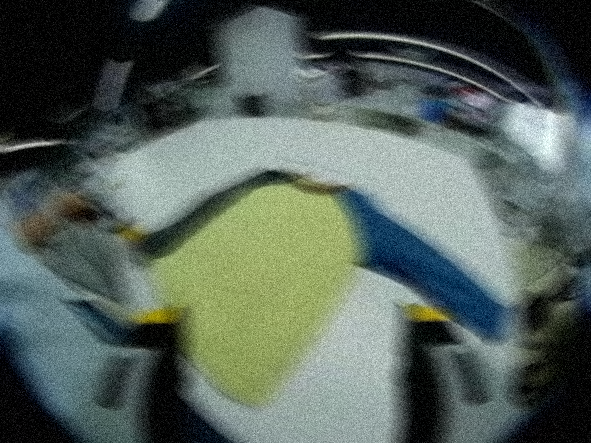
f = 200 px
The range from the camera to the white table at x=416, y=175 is 492 millimeters.
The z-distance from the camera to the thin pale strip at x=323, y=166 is 541 millimeters.
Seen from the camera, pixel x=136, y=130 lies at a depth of 3481 millimeters.
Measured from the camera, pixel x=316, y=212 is 372 millimeters away.
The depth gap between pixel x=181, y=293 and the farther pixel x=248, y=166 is 331 millimeters.
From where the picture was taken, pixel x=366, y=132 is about 846 millimeters away.
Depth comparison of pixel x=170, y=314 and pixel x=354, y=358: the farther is pixel x=354, y=358.
